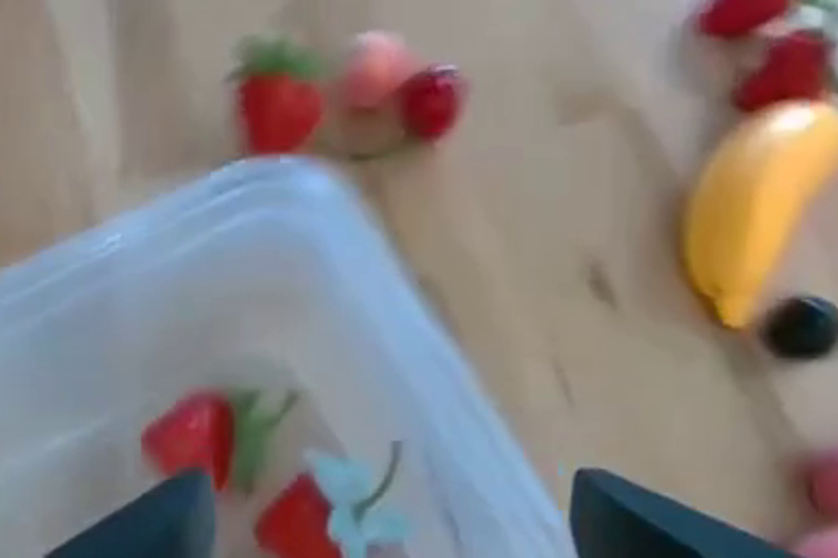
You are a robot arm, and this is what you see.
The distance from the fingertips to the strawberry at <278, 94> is 18.4 centimetres.
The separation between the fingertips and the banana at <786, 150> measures 22.7 centimetres.
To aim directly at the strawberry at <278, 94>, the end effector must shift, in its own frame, up.
